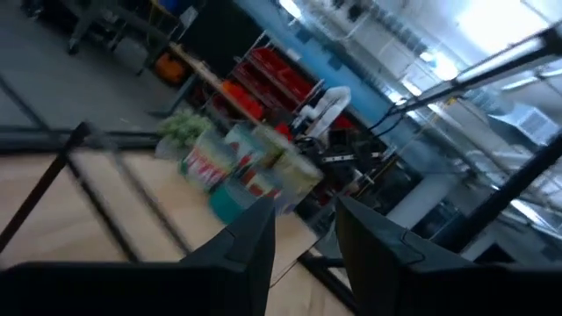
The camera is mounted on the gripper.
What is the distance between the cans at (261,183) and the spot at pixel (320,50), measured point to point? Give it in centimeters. 423.6 cm
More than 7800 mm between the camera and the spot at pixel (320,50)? nope
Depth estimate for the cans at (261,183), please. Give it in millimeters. 396 mm
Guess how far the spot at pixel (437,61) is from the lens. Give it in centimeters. 341.0 cm
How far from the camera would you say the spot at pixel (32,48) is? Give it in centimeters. 253.3 cm
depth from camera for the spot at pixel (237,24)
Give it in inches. 155.1 in
